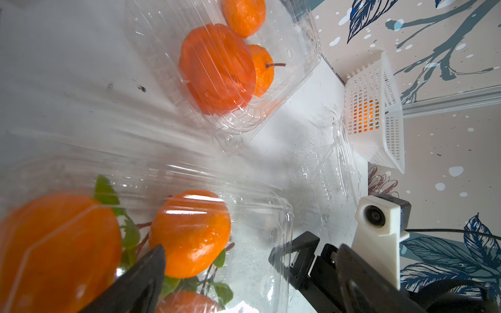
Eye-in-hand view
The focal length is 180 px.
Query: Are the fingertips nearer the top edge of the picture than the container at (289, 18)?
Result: no
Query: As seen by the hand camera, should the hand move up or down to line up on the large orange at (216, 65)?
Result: up
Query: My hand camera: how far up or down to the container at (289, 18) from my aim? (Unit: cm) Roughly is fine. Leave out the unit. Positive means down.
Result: -15
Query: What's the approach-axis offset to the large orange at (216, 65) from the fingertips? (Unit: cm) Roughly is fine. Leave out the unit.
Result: 10
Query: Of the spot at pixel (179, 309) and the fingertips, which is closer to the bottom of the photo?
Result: the spot at pixel (179, 309)
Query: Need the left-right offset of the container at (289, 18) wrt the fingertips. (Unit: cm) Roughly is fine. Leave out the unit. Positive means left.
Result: -8
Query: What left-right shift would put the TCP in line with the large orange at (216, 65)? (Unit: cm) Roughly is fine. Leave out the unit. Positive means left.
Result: 3
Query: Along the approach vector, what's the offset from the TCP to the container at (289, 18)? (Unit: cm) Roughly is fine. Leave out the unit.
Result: 37
